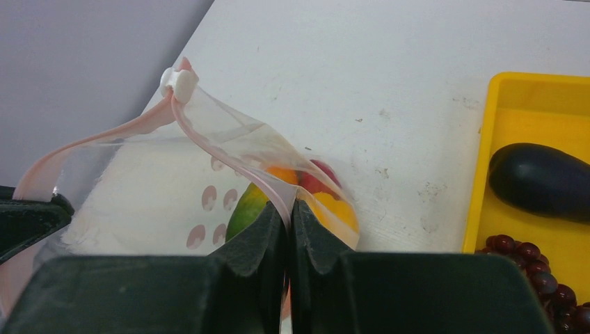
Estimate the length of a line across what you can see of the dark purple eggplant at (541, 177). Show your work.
Physical size: about 7.5 cm
Edge pixels: (535, 214), (547, 146)
Size in the image = sqrt((547 - 535)^2 + (214 - 146)^2) = 69 px
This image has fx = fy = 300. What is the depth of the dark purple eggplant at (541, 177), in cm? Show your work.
Depth = focal length * physical size / size in the image = 300 * 7.5 / 69 = 32.6 cm
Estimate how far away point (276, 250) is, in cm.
9.1
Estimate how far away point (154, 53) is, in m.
0.655
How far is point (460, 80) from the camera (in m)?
0.451
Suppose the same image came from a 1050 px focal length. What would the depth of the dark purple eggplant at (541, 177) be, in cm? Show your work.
Depth = focal length * physical size / size in the image = 1050 * 7.5 / 69 = 114.1 cm
